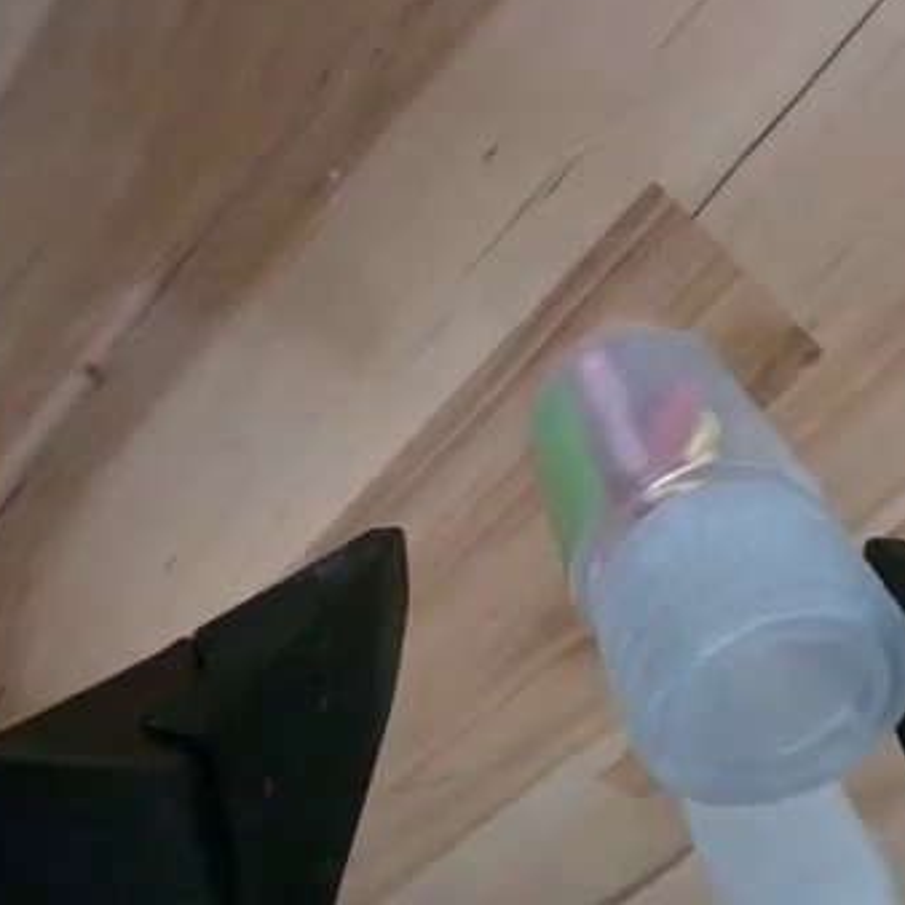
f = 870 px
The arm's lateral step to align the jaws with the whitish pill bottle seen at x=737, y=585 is 0.6 cm to the right.
